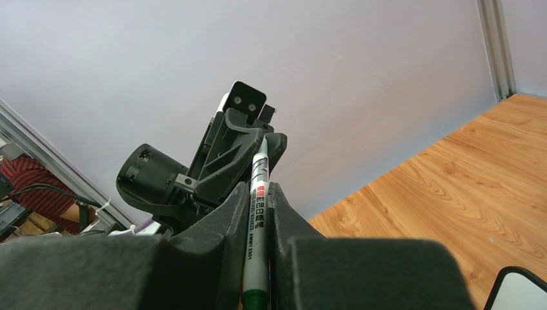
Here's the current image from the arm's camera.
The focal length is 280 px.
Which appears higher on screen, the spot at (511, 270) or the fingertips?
The fingertips
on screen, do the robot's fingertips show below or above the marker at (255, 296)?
Above
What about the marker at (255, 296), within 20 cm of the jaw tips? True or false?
True
